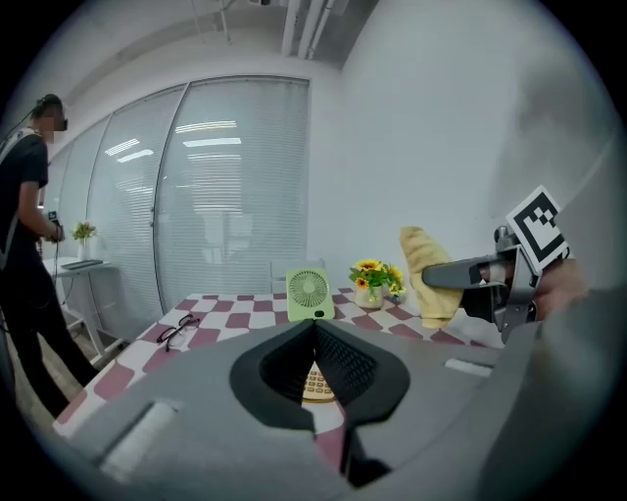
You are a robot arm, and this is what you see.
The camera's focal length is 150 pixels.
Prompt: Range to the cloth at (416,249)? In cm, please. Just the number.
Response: 18.0

